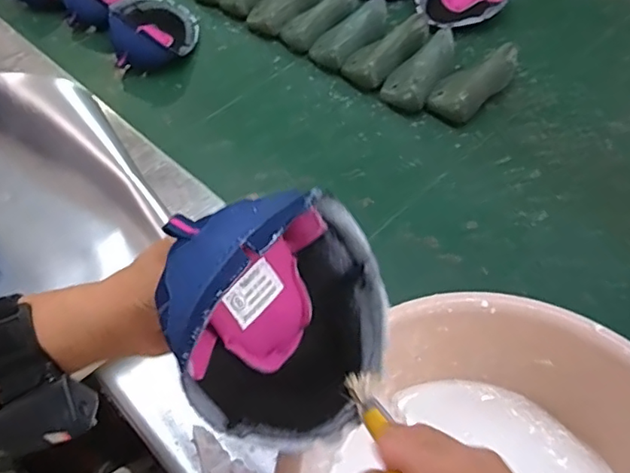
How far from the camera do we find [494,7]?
3.082ft

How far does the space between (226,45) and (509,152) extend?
48.1 centimetres

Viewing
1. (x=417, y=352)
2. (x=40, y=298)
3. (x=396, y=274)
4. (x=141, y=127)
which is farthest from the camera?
(x=141, y=127)

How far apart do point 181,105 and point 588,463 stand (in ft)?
2.23

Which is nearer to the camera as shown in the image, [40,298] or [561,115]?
[40,298]

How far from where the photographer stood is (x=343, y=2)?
35.93 inches

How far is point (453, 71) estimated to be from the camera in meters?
0.86

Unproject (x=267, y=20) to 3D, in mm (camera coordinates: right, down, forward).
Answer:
(-79, -356, 911)

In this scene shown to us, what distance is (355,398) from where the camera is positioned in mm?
349

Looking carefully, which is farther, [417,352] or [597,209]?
[597,209]

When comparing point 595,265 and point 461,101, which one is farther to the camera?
point 461,101

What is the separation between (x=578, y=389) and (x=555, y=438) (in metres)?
0.05

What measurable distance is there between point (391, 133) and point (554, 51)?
1.017 ft

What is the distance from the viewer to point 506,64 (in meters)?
0.81

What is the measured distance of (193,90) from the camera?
85.8cm

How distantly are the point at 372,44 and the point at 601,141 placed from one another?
1.166 feet

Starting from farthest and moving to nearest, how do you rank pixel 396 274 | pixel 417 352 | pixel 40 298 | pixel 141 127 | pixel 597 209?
pixel 141 127 → pixel 597 209 → pixel 396 274 → pixel 417 352 → pixel 40 298

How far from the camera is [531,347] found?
485 millimetres

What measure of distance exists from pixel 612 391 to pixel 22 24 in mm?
1096

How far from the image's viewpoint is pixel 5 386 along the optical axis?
331 mm

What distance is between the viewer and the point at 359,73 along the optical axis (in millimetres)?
842

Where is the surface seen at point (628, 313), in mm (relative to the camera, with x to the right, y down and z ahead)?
(335, 83, 637)

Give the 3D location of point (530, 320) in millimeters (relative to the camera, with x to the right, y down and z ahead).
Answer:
(170, 67, 465)
